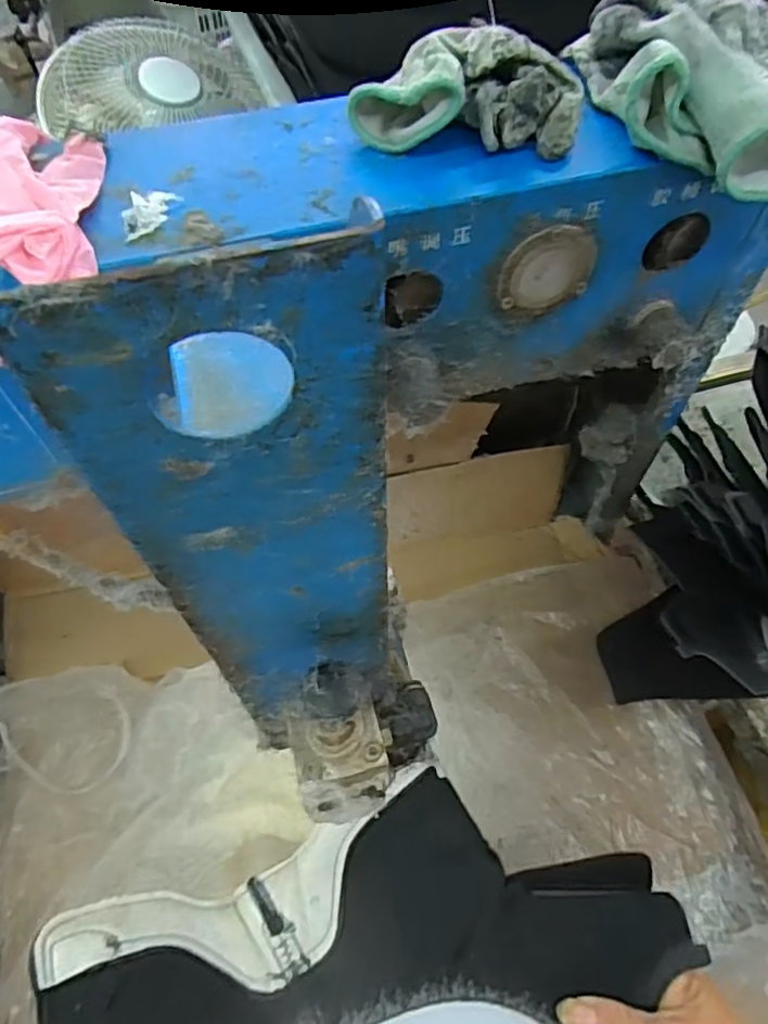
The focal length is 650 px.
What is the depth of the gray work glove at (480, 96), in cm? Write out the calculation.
Edge pixels: (348, 96), (582, 105)
True size ≈ 11.8 cm
Size in the image = √((582 - 348)² + (105 - 96)²) = 234 px
Distance from the camera = focal length × true size / size in the image = 650 × 11.8 / 234 = 32.8 cm
